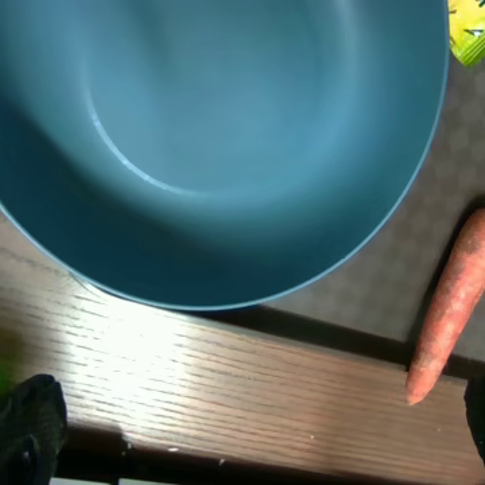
The distance separating the yellow-green snack packet from the fingertips is 20.4 cm.
